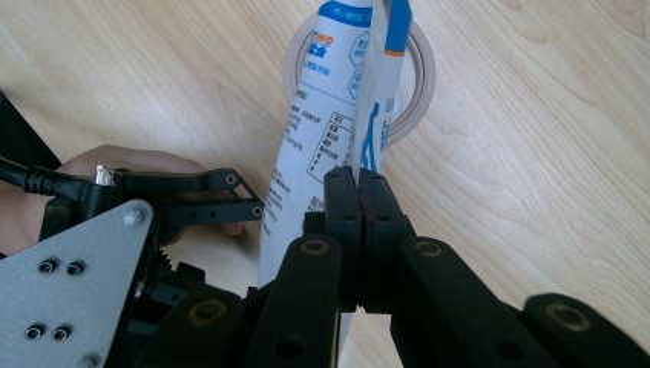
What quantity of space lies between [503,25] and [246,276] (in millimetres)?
287

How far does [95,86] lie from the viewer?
26.6 cm

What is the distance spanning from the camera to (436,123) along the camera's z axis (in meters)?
0.27

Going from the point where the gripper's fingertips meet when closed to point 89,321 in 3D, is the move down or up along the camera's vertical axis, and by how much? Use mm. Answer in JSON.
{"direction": "down", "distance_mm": 40}

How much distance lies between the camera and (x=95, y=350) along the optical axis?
109 mm

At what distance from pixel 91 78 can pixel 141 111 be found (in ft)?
0.16

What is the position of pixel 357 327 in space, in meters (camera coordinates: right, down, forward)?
(0.027, 0.117, 0.271)

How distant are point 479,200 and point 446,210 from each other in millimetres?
27

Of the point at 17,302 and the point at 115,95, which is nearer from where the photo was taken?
the point at 17,302

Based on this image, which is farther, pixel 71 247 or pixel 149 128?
pixel 149 128

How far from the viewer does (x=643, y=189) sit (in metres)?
0.27

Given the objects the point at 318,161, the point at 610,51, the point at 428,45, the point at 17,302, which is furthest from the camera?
the point at 610,51

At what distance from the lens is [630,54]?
261 mm

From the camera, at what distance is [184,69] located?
265mm

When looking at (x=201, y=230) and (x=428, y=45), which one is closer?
(x=428, y=45)

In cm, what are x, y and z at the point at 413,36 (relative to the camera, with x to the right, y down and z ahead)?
(4.6, -7.6, 17.1)

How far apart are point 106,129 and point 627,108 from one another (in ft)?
1.37

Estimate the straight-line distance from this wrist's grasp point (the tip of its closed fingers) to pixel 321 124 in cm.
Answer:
5.1

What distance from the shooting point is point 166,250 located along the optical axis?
27.1cm

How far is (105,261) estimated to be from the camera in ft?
0.38

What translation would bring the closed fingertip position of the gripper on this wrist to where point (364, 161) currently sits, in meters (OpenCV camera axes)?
(0.006, -0.015, 0.016)

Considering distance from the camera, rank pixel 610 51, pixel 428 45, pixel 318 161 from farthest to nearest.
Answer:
1. pixel 610 51
2. pixel 428 45
3. pixel 318 161

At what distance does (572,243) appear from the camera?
0.879 ft

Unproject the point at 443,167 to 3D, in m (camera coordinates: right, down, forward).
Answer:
(0.095, -0.013, 0.266)

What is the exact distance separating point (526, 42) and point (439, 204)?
0.15 metres

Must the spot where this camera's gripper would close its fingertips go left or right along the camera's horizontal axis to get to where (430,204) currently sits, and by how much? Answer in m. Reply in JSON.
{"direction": "right", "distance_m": 0.076}
